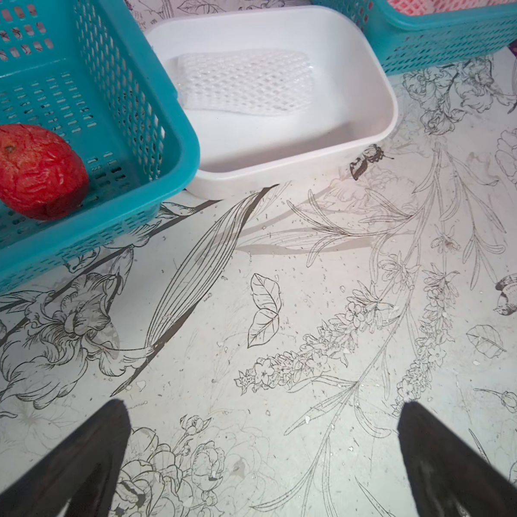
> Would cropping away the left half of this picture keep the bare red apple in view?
No
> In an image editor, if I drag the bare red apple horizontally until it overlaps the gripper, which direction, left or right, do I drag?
Right
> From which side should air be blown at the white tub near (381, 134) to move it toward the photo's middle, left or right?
Right
